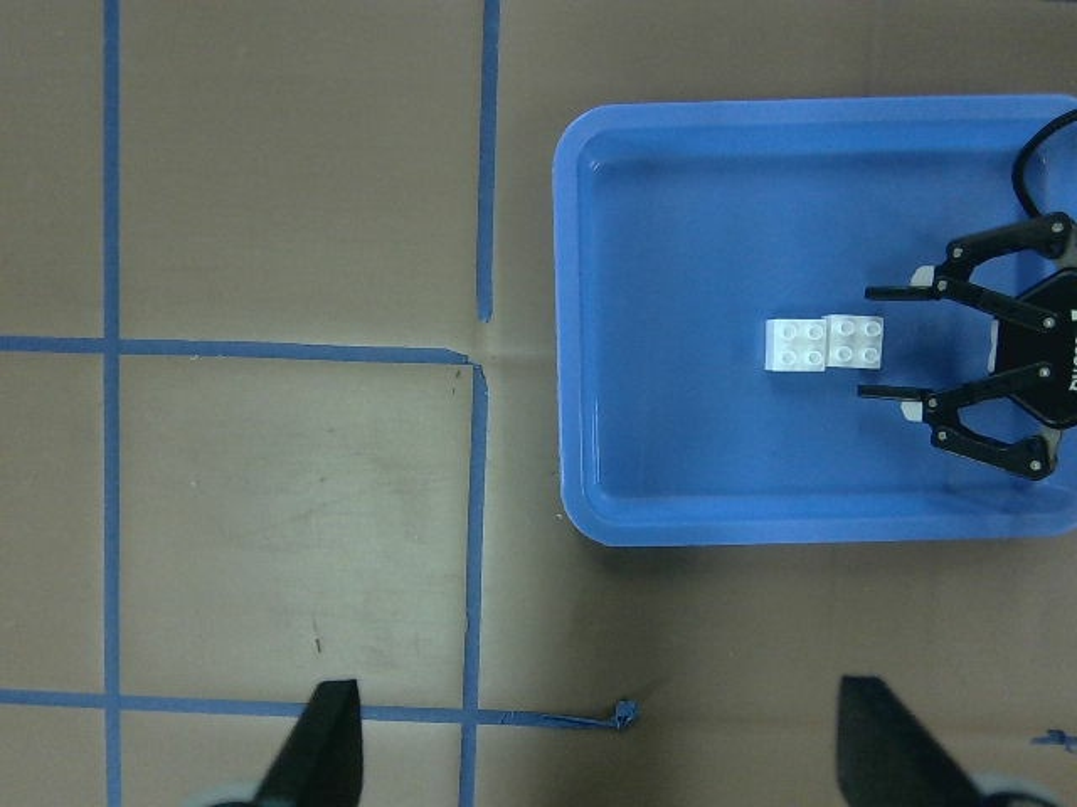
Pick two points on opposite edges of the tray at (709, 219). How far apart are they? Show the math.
True size ~ 26.3 cm
Opposite edges: (814, 99), (822, 540)
Size in the image = sqrt((822 - 814)**2 + (540 - 99)**2) = 441 px
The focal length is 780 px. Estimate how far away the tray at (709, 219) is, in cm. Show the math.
Depth = focal length * true size / size in the image = 780 * 26.3 / 441 = 46.5 cm
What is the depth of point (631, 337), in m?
0.498
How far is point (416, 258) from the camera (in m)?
0.497
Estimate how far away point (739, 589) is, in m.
0.510
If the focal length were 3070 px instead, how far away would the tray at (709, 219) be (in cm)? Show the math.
Depth = focal length * true size / size in the image = 3070 * 26.3 / 441 = 183.1 cm
